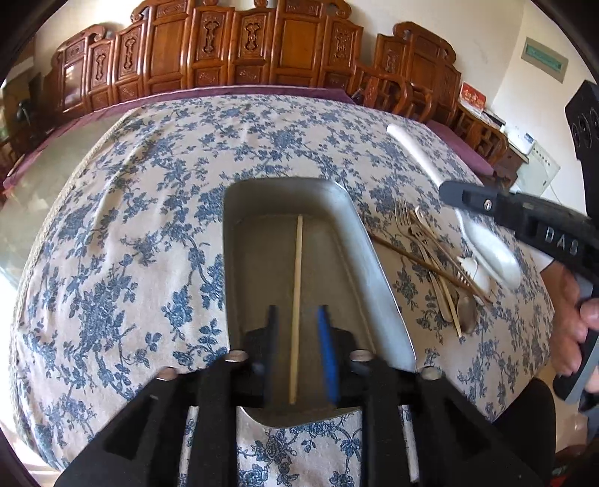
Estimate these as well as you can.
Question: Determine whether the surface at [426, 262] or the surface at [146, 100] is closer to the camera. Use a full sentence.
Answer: In this photo, of the surface at [426, 262] and the surface at [146, 100], the one closer to the camera is the surface at [426, 262].

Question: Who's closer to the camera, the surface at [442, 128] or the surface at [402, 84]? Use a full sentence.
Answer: Out of the surface at [442, 128] and the surface at [402, 84], closest to the camera is the surface at [402, 84].

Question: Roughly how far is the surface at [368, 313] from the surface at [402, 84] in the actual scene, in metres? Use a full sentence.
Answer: distance from the surface at [368, 313] to the surface at [402, 84] is roughly 0.87 m

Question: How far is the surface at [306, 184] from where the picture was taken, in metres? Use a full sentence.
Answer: The z-distance from the camera to the surface at [306, 184] is 0.23 m.

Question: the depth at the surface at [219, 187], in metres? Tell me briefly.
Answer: The depth of the surface at [219, 187] is 0.28 m.

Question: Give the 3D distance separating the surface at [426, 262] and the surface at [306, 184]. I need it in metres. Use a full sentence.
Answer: A string stretched from the surface at [426, 262] to the surface at [306, 184] would measure 0.17 m.

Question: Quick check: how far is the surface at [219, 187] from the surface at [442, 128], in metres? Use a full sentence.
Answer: The straight-line distance between the surface at [219, 187] and the surface at [442, 128] is 1.41 m.

